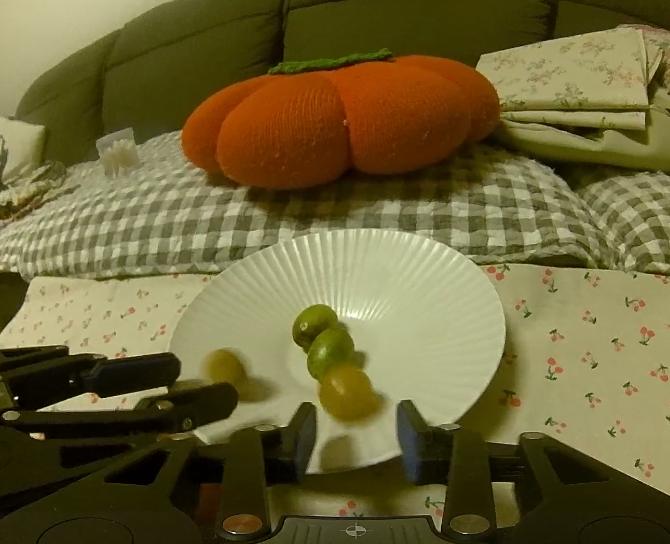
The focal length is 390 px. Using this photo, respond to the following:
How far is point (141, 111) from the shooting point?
2.895ft

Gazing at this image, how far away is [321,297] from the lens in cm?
29.5

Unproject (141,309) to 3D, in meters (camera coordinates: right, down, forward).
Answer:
(-0.193, 0.032, 0.350)

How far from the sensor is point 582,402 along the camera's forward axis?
0.190m

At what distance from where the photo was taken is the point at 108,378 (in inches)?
6.32

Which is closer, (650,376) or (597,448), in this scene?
(597,448)

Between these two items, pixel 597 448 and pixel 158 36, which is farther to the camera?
pixel 158 36

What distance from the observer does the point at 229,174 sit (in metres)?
0.351

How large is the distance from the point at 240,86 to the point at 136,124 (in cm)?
68.9

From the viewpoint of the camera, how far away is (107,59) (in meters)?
0.904

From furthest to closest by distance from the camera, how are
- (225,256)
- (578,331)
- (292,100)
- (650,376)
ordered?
(225,256)
(292,100)
(578,331)
(650,376)

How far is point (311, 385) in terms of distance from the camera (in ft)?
0.774

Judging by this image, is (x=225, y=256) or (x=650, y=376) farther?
(x=225, y=256)

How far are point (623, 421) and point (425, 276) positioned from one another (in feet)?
0.553

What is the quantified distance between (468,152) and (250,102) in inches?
9.69

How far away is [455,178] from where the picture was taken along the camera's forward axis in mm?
359

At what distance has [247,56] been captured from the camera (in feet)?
2.572

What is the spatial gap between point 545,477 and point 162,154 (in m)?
0.752

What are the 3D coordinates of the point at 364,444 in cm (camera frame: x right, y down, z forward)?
(1.3, 7.8, 16.4)

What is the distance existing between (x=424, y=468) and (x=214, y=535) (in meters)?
0.056

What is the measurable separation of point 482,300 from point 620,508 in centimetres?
18.8

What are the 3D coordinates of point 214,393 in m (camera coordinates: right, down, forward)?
(-0.056, 0.054, 0.165)

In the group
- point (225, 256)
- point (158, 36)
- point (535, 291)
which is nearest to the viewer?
point (535, 291)
